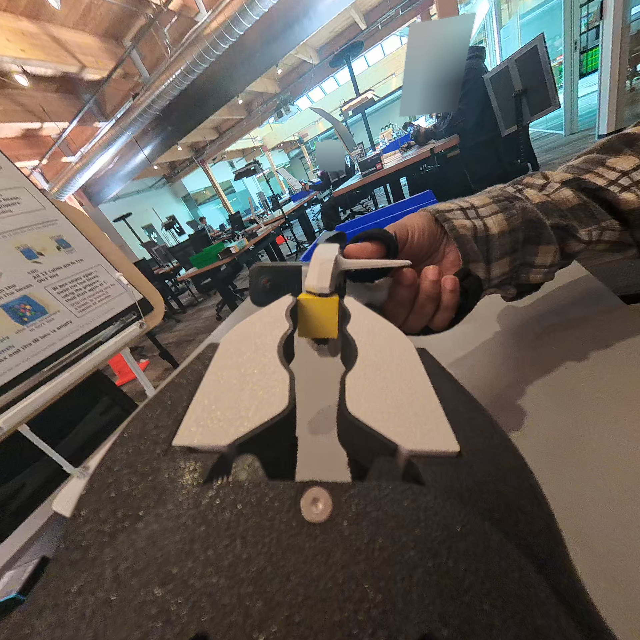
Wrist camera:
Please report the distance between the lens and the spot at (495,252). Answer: about 22.7 centimeters
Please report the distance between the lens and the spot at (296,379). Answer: about 40.2 centimeters
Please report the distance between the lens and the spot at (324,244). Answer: about 16.5 centimeters
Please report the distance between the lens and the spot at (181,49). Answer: about 327.7 centimeters
